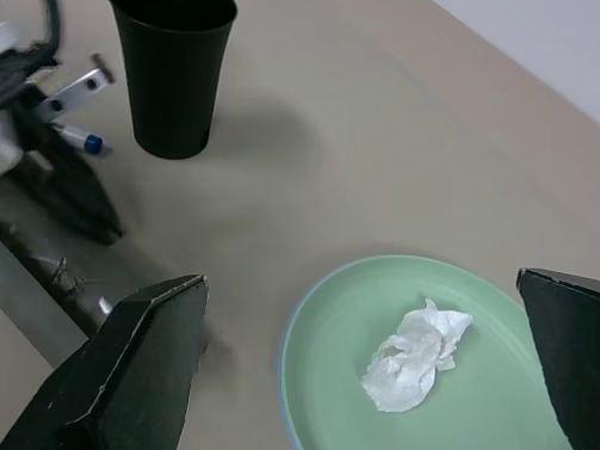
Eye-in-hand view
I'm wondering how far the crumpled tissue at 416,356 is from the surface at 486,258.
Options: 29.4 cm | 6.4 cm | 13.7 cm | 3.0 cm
13.7 cm
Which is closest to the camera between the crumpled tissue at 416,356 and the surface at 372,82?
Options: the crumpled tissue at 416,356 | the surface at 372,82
the crumpled tissue at 416,356
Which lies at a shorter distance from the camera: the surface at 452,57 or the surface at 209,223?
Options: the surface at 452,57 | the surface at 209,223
the surface at 209,223
